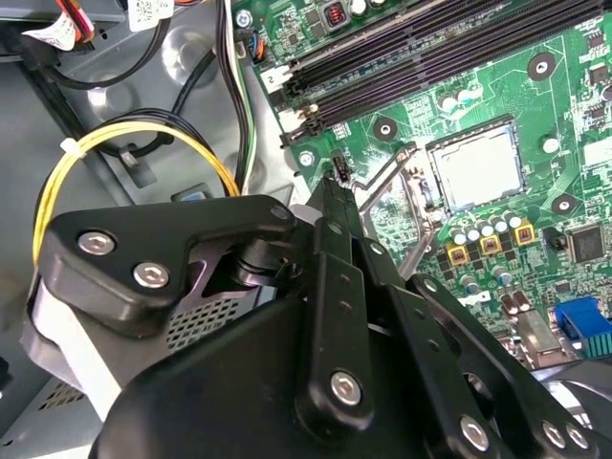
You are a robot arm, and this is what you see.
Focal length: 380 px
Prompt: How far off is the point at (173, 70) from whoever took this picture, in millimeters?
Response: 200mm

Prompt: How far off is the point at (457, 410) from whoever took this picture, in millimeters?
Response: 69mm

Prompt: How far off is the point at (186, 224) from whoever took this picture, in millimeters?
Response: 91mm

